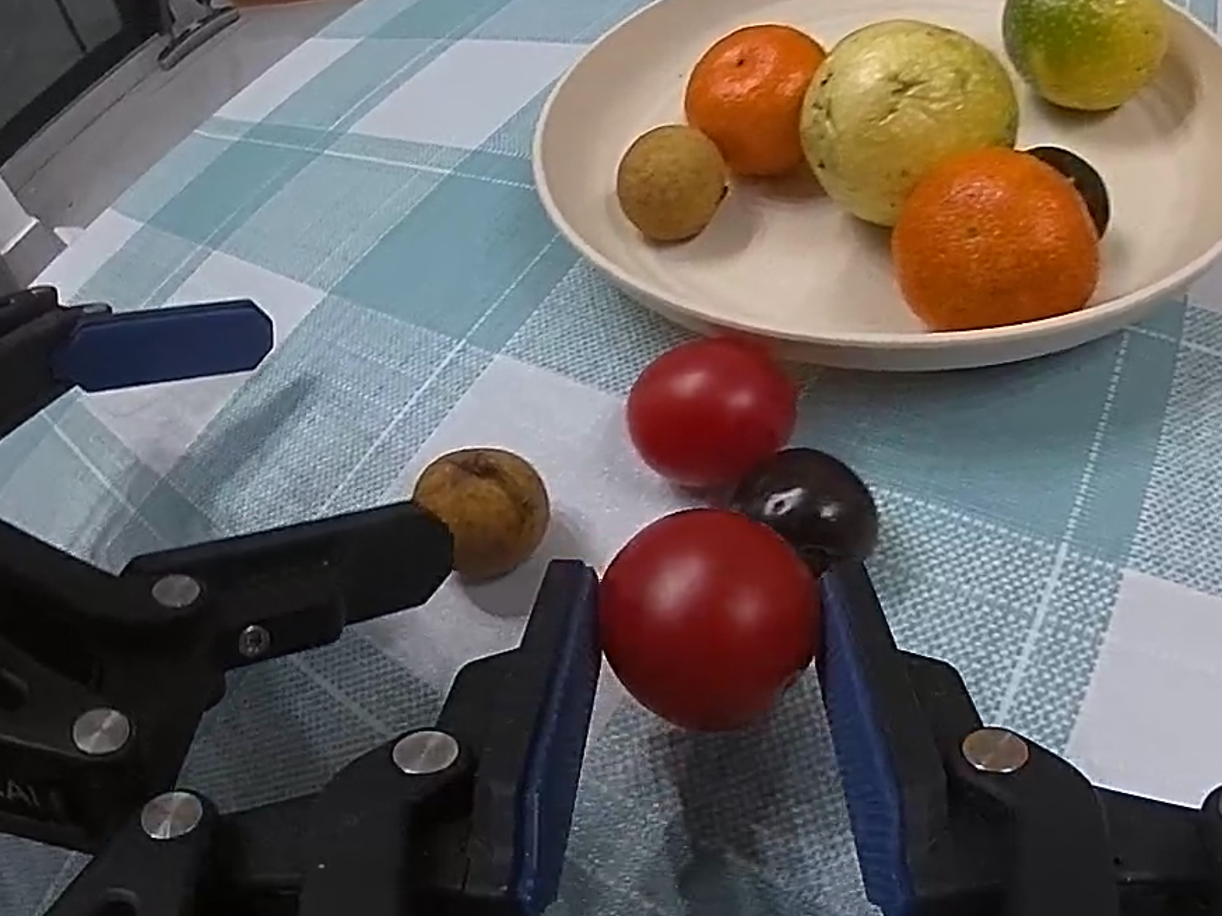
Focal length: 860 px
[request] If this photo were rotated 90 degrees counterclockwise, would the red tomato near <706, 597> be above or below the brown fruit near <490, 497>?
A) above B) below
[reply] A
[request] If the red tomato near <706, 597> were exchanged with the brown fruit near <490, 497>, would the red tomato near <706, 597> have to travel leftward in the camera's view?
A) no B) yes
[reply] B
